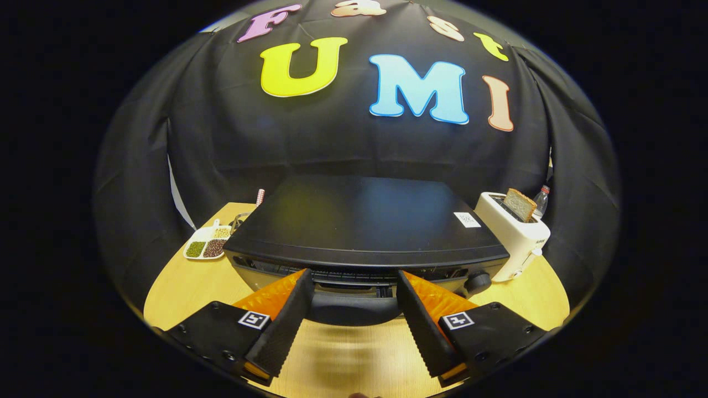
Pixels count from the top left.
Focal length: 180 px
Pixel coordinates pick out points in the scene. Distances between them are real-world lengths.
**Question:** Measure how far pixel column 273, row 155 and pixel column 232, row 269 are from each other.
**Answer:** About 411 mm apart.

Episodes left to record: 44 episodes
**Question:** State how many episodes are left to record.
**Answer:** There are 44 episodes left to record.

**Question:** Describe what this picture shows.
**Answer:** A fisheye view shows a two-jawed gripper facing a black box-shaped appliance on a wooden table, with a white toaster holding bread on the right, a divided white dish on the left, and colourful letters on a dark curtain behind.

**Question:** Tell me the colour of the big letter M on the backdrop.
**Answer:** The letter M is blue.

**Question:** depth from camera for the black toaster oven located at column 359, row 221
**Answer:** Around 197 mm.

